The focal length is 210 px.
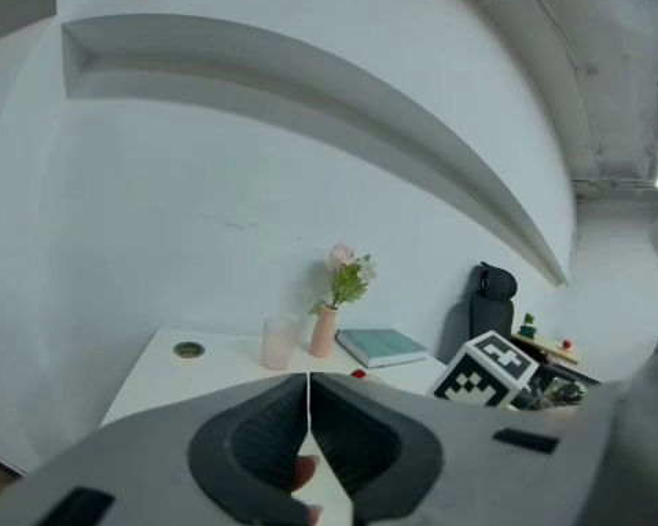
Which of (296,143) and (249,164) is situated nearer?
(249,164)

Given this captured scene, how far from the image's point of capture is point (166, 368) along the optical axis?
288 millimetres

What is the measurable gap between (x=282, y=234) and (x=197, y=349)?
0.350 metres

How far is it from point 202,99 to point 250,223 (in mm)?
357

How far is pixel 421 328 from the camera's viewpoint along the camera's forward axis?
832mm

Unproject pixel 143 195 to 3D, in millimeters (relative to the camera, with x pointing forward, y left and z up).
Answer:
(368, 435, 166)

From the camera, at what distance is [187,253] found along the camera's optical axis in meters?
0.433

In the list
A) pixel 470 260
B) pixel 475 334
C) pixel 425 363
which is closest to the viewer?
pixel 425 363

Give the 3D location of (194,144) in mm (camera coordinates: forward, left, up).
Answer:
(404, 321, 294)

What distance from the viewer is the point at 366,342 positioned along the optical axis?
1.912ft

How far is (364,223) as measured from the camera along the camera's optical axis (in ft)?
2.091

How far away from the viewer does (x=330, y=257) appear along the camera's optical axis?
19.87 inches

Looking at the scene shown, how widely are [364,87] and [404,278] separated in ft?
2.034

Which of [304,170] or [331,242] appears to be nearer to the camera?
[304,170]

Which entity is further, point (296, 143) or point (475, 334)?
point (475, 334)

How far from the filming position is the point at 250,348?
18.01 inches

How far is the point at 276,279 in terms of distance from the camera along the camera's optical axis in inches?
21.28

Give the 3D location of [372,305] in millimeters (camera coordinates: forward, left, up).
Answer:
(694, -150, -144)

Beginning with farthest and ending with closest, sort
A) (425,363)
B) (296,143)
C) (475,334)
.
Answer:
(475,334) → (425,363) → (296,143)

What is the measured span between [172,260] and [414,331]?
0.881m

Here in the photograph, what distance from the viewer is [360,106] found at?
55.3 cm

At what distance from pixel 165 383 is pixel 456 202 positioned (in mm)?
1122

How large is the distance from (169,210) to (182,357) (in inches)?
13.35
